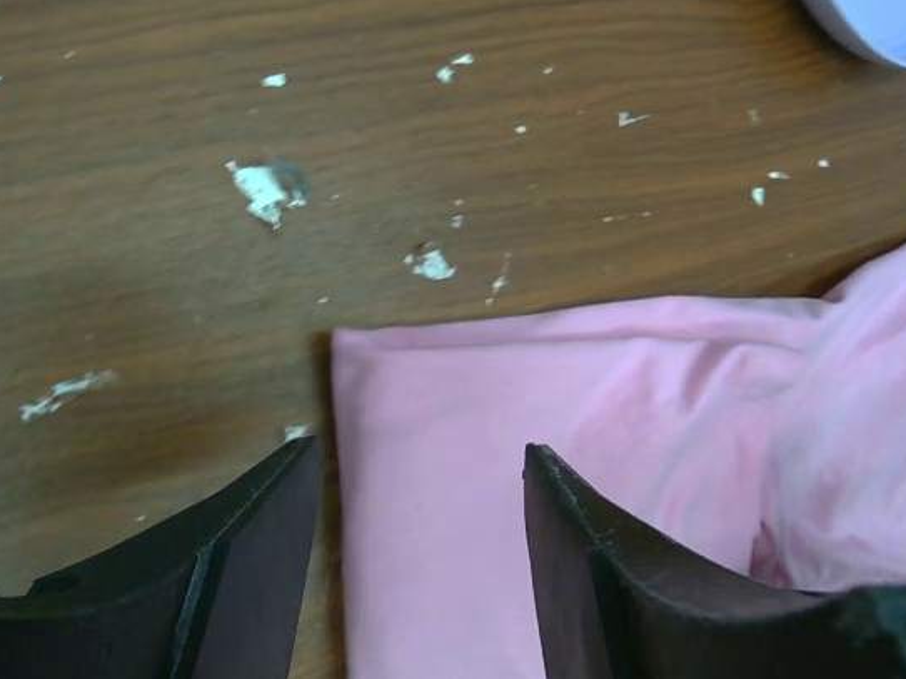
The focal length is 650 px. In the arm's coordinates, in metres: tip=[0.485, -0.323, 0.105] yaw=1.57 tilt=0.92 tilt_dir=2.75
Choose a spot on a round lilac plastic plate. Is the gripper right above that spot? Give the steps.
Round lilac plastic plate: at (896, 0)
Spot straight below the gripper: (330, 419)
Error right in the image: about 0.324 m
Error up in the image: about 0.216 m
Image right, in the arm's axes = (cos(yaw), sin(yaw)) = (cos(1.57), sin(1.57)) = (0.001, 1.000)
Image up, in the arm's axes = (-sin(yaw), cos(yaw)) = (-1.000, 0.001)
Move = error right * image right + error up * image up = 0.324 * (0.001, 1.000) + 0.216 * (-1.000, 0.001) = (-0.216, 0.324) m
Target = tip + move = (0.485, -0.323) + (-0.216, 0.324) = (0.269, 0.001) m
Distance to move = sqrt((-0.216)^2 + 0.324^2) = 0.389 m
Lined up (within 0.02 m)? 0.389 >= 0.02, so no
